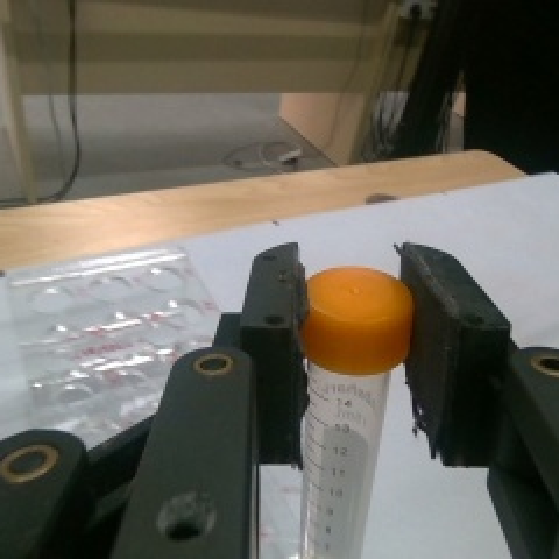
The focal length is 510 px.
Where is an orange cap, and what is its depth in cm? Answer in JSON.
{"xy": [357, 322], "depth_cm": 7.9}
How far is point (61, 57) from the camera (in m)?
1.28
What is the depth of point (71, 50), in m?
1.28
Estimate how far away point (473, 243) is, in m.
0.45
